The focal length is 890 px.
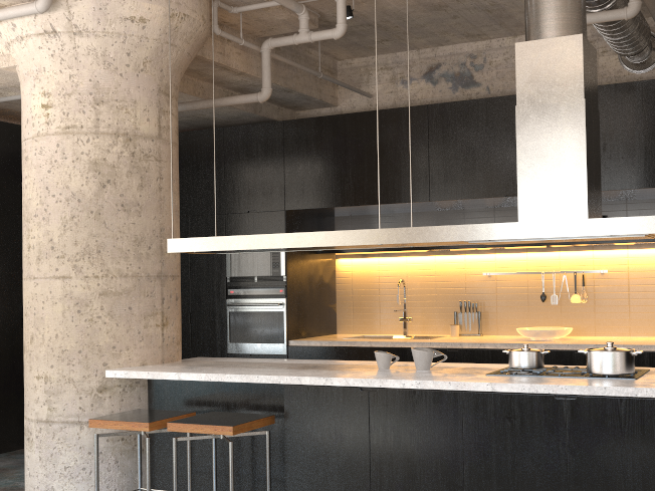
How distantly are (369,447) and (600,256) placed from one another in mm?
3961

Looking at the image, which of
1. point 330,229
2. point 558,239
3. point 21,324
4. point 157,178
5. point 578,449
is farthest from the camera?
point 330,229

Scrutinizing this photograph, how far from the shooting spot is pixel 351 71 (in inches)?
364

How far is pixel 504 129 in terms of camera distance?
24.3 feet

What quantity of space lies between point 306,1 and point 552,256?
3.21 meters

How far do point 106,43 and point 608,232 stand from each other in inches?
136

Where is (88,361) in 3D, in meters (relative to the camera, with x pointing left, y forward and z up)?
(1.56, 5.89, -0.76)

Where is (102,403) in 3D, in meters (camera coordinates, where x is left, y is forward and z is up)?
(1.47, 5.89, -1.04)

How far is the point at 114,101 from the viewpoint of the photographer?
19.7 feet

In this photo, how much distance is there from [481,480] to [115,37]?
3.65 metres

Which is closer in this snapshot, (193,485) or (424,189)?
(193,485)

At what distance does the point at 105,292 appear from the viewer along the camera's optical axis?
19.4 feet

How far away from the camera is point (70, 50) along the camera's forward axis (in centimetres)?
593

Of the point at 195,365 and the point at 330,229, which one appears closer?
the point at 195,365

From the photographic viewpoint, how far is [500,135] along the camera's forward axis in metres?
7.42

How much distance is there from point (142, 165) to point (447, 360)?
10.3ft

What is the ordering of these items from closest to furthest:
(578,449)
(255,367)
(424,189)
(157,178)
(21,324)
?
(578,449) < (255,367) < (157,178) < (424,189) < (21,324)

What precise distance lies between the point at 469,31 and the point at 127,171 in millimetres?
3797

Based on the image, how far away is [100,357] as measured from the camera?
5.90m

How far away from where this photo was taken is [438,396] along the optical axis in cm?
471

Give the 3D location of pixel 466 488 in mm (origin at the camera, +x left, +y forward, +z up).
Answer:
(-729, 4621, -1273)

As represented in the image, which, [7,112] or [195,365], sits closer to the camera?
[195,365]

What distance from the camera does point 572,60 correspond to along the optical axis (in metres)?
4.72
